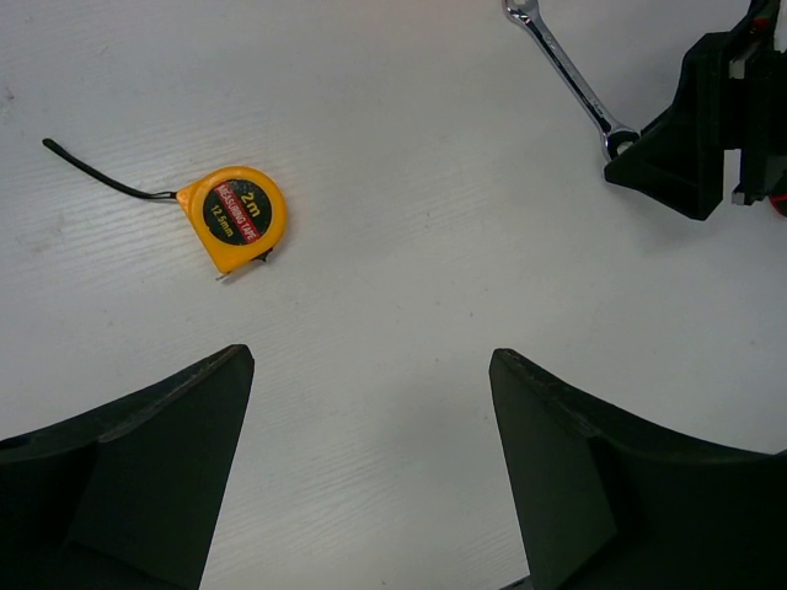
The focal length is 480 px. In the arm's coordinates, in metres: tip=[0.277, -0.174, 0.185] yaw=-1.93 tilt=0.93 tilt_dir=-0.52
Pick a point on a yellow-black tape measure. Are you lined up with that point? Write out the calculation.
Yellow-black tape measure: at (236, 218)
Going straight down, the gripper lands at: (328, 335)
Gap right in the picture ~ -0.056 m
Gap up in the picture ~ 0.071 m
Picture right, in the arm's axes = (cos(yaw), sin(yaw)) = (cos(-1.93), sin(-1.93)) = (-0.352, -0.936)
Picture up, in the arm's axes = (-sin(yaw), cos(yaw)) = (0.936, -0.352)
Move = gap right * picture right + gap up * picture up = -0.056 * (-0.352, -0.936) + 0.071 * (0.936, -0.352) = (0.086, 0.027) m
New position = tip + move = (0.277, -0.174) + (0.086, 0.027) = (0.363, -0.147) m
Distance to move = sqrt(0.086**2 + 0.027**2) = 0.090 m
Lined up (within 0.02 m)? 0.090 >= 0.02, so no
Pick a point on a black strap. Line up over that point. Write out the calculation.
Black strap: at (106, 178)
Going straight down, the gripper lands at: (328, 335)
Gap right in the picture ~ -0.135 m
Gap up in the picture ~ 0.095 m
Picture right, in the arm's axes = (cos(yaw), sin(yaw)) = (cos(-1.93), sin(-1.93)) = (-0.352, -0.936)
Picture up, in the arm's axes = (-sin(yaw), cos(yaw)) = (0.936, -0.352)
Move = gap right * picture right + gap up * picture up = -0.135 * (-0.352, -0.936) + 0.095 * (0.936, -0.352) = (0.136, 0.093) m
New position = tip + move = (0.277, -0.174) + (0.136, 0.093) = (0.413, -0.081) m
Distance to move = sqrt(0.136**2 + 0.093**2) = 0.165 m
Already lined up (within 0.02 m)? 0.165 >= 0.02, so no
